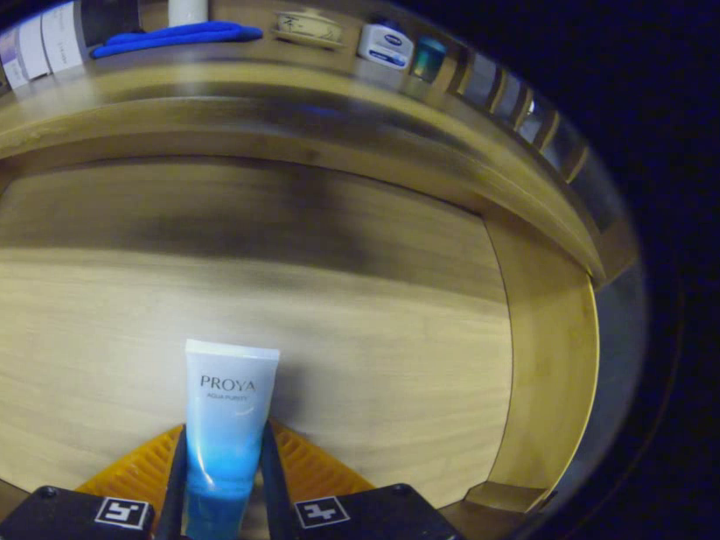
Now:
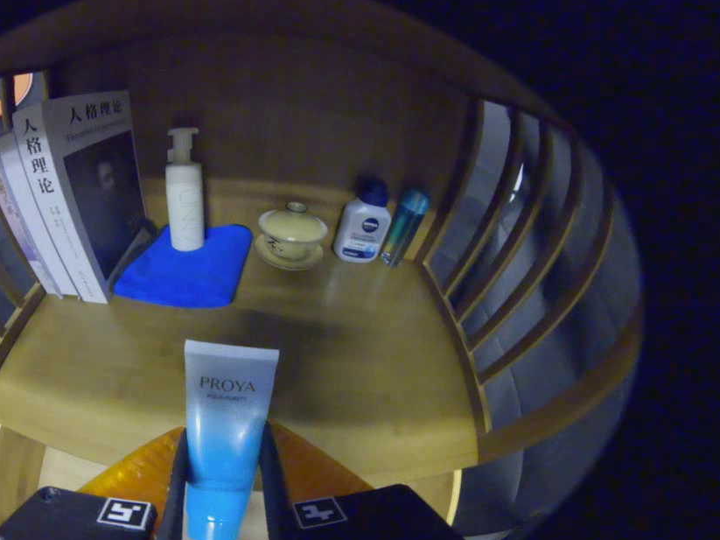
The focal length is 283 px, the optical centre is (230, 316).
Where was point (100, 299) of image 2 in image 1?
[75, 64]
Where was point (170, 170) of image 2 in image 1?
out of view
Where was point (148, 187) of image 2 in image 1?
out of view
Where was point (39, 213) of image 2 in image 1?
out of view
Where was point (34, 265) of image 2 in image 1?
[17, 65]
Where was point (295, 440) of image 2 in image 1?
on the gripper
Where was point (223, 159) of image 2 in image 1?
out of view
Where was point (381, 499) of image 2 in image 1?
on the gripper
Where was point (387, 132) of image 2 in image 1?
out of view
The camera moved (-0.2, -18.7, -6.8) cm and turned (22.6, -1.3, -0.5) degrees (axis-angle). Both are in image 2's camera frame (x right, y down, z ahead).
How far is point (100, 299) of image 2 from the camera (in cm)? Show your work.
In image 1: (75, 64)
Lens distortion: too large to triangulate
Estimated depth ≈ 27.2 cm
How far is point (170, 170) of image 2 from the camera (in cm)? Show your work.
In image 1: out of view, so can't triangulate
Estimated depth ≈ 25.2 cm
